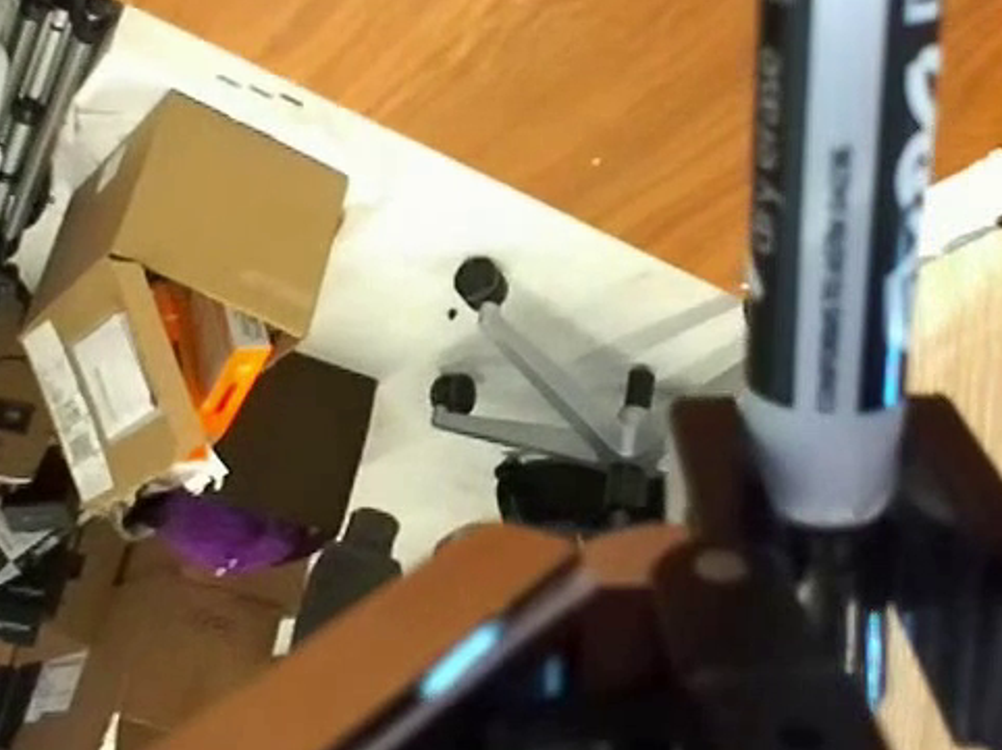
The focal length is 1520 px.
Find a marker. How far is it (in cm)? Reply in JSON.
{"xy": [813, 372], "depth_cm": 14.4}
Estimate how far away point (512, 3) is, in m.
0.395
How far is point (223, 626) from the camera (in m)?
2.620
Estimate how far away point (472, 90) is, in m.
0.433
